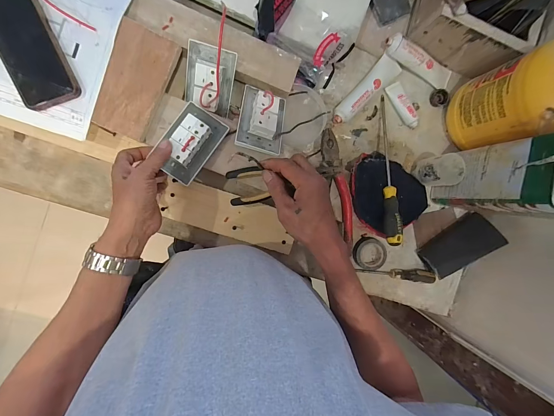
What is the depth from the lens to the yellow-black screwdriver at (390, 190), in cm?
50.8
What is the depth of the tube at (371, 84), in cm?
52.8
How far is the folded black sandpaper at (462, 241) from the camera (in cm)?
55.4
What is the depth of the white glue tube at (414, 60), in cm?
53.4
